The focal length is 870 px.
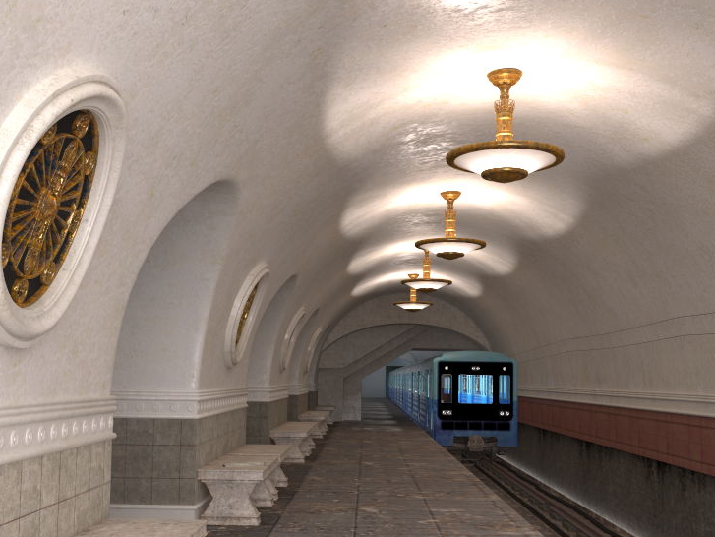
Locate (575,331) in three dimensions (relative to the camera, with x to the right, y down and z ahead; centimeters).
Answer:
(398, 116, 1586)

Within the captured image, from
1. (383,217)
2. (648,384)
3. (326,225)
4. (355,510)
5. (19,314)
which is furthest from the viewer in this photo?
(383,217)

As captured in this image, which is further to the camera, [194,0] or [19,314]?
[194,0]

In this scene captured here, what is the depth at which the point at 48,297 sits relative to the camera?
396 cm

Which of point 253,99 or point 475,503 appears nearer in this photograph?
point 253,99

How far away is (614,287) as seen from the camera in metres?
12.6

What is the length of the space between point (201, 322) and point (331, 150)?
203 centimetres

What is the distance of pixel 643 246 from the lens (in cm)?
1067

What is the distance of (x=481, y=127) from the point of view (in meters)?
9.25

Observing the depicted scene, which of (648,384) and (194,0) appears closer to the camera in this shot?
(194,0)

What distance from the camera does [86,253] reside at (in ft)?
13.9

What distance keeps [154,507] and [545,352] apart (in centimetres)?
1264

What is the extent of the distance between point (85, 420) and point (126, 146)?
4.99 ft

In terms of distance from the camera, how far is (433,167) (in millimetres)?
10850

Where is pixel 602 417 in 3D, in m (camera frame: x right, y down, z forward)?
(4.17, 2.54, 14.76)

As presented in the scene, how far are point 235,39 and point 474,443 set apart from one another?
18.2 m

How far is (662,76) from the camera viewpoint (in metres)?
7.02

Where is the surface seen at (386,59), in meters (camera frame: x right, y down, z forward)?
(0.22, -1.58, 6.70)

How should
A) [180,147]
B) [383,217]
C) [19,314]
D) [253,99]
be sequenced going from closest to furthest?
[19,314]
[180,147]
[253,99]
[383,217]

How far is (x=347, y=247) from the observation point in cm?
1445

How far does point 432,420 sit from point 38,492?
18.5 meters

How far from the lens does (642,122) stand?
8.00m

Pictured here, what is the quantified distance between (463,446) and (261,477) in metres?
15.6
